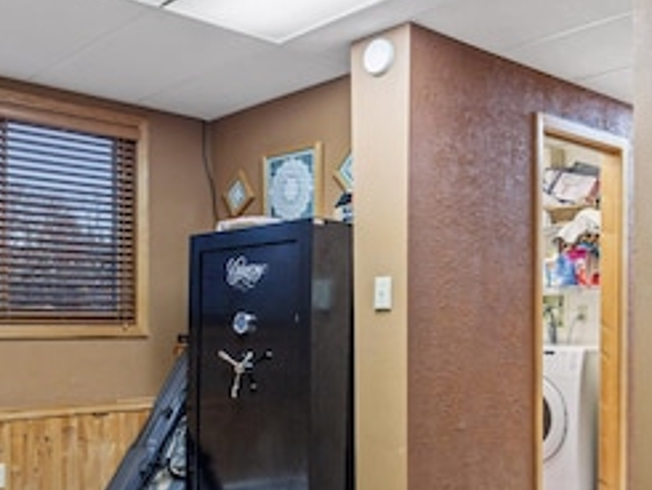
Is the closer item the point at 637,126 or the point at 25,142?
the point at 637,126

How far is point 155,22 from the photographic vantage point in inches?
132

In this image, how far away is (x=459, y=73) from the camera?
11.7 feet

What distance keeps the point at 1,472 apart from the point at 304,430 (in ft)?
5.03

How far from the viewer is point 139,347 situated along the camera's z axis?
4.44 metres

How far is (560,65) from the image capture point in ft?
12.9

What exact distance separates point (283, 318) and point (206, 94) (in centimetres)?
145

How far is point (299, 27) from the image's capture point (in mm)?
3457

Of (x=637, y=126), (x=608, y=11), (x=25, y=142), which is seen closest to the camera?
(x=637, y=126)

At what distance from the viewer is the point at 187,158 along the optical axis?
4.77m

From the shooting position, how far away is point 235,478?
147 inches

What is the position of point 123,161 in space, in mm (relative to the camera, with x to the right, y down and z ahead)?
(-1132, -456, 4510)

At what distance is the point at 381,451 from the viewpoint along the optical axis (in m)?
3.32

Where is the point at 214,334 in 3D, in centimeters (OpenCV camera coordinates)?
(-56, 44, 395)

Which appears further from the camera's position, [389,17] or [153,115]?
[153,115]

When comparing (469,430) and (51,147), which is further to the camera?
(51,147)

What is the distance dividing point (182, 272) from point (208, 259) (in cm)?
70

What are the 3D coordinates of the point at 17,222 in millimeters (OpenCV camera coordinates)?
(-1570, -107, 4065)

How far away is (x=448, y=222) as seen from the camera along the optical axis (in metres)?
3.48

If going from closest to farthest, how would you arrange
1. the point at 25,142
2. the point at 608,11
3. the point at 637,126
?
the point at 637,126 → the point at 608,11 → the point at 25,142

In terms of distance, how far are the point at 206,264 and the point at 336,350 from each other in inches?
35.7

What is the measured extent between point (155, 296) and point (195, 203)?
0.61m

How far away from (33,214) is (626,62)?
2.97 metres
